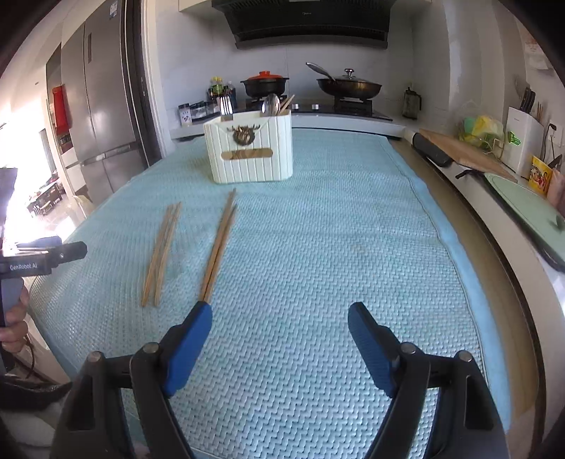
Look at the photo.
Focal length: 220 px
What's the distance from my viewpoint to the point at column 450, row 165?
~34.3 cm
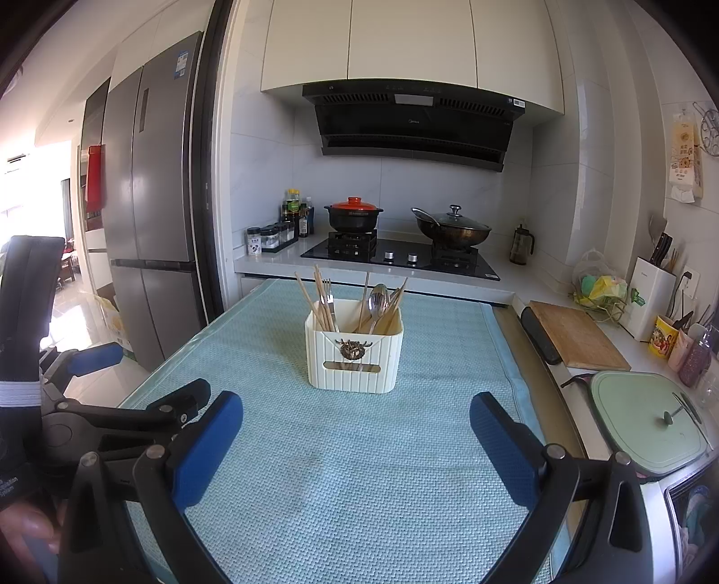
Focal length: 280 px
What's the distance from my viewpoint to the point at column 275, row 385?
~48.1 cm
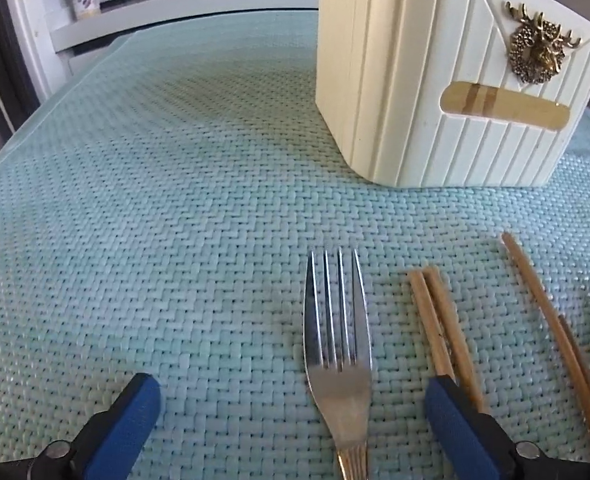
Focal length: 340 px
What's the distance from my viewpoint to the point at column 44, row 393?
~10.0 cm
